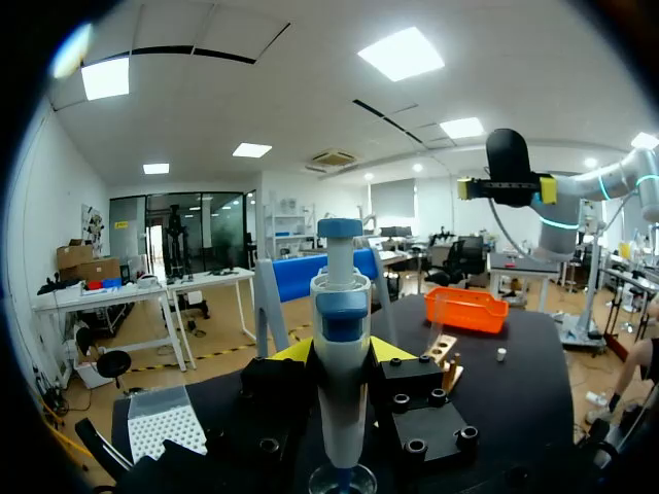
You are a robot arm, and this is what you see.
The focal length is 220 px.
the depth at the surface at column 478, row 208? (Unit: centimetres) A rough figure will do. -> Around 437 cm.
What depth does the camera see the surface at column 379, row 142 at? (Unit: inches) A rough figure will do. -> 135 in.
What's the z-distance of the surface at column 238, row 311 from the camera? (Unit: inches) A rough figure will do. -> Estimated at 112 in.
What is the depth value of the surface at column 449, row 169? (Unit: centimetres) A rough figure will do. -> The camera is 445 cm from the surface at column 449, row 169.
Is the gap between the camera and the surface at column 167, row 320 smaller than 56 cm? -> no
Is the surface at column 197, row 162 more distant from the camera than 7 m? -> no
